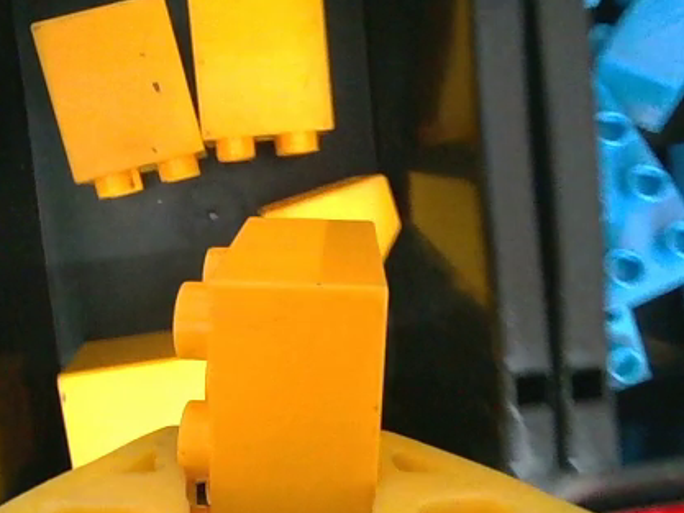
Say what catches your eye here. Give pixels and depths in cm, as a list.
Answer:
- yellow lego (296, 361): 6.9 cm

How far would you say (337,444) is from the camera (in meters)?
0.072

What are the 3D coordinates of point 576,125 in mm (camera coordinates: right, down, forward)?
(41, -23, 117)

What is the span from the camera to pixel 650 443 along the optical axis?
0.175 m

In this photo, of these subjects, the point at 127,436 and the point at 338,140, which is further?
the point at 338,140

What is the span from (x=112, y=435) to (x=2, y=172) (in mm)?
70

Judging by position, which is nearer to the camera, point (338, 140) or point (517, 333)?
point (517, 333)

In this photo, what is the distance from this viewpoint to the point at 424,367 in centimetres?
16.8

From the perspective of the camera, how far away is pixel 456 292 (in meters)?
0.138

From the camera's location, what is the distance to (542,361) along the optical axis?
0.121 meters

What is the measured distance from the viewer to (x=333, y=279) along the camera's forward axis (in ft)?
0.227

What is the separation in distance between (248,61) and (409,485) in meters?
0.107

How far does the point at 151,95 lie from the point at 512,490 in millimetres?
114

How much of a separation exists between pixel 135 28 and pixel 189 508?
0.372 ft

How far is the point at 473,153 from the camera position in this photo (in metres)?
0.120

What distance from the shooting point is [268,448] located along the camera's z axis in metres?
0.071

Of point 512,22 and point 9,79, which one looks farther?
point 9,79

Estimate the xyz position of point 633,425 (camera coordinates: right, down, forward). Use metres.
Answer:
(0.078, 0.045, 0.185)
